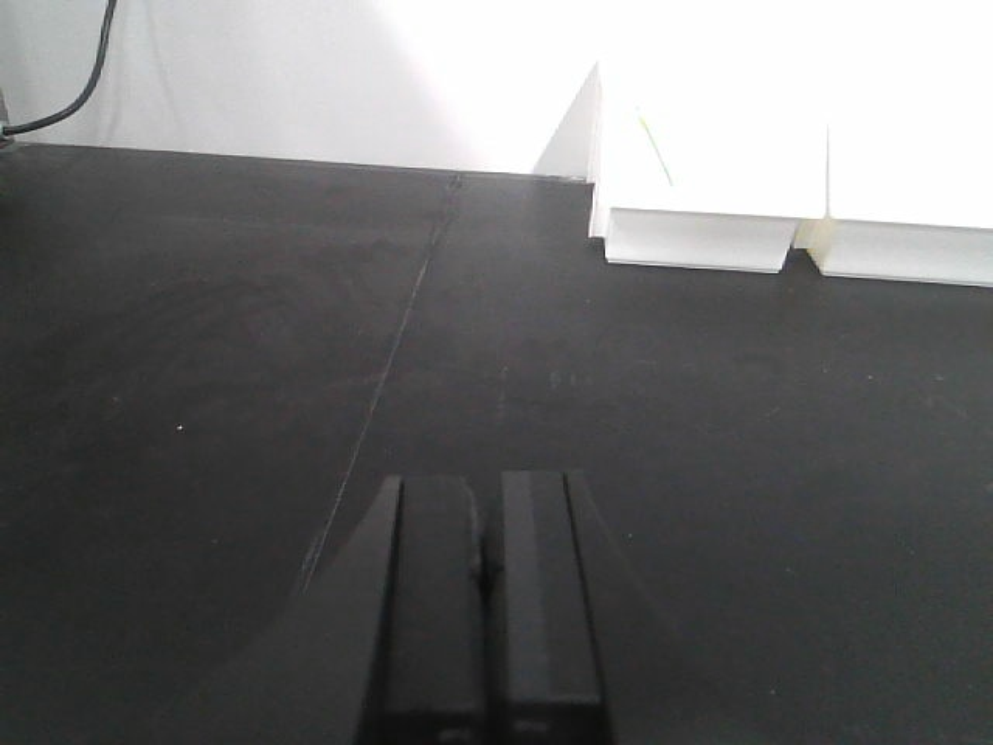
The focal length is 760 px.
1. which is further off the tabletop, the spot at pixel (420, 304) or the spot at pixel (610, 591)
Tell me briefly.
The spot at pixel (610, 591) is higher.
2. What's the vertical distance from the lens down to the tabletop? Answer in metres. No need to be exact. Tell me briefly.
It's 0.25 metres up.
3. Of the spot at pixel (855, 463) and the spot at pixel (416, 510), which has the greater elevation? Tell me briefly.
The spot at pixel (416, 510) is higher.
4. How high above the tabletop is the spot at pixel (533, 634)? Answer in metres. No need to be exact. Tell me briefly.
Its height is 0.18 metres.
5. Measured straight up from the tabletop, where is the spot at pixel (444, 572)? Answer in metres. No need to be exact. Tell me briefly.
It's 0.18 metres up.
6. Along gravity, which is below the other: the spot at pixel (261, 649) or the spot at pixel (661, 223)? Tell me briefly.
It's the spot at pixel (661, 223).
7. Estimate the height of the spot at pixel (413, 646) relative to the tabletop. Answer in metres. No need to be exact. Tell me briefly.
It's 0.18 metres up.
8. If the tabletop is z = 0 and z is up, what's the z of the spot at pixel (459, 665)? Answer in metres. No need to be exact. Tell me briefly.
It's 0.18 metres up.
